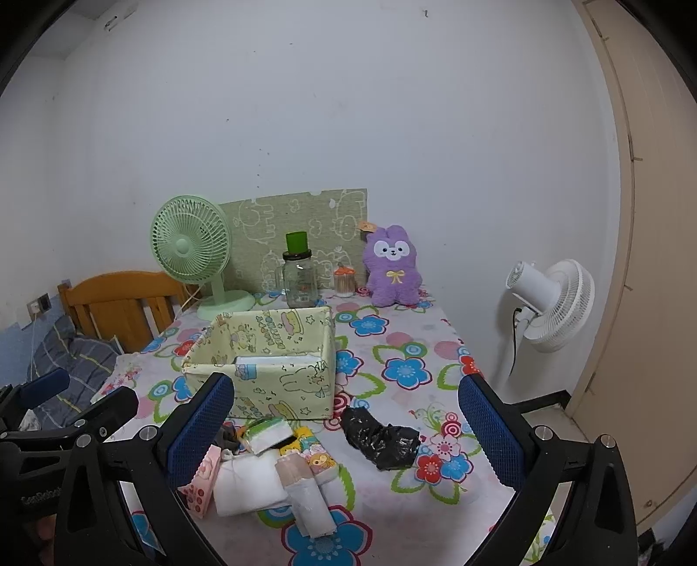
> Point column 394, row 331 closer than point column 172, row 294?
Yes
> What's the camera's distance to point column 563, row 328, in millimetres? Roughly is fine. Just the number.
516
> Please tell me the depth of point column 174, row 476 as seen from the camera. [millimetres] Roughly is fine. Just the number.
54
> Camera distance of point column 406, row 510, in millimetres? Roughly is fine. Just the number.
201
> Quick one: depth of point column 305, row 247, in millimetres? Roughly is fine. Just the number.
629
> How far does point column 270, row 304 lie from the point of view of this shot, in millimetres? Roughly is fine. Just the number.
715
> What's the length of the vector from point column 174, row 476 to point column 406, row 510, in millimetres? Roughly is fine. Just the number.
243
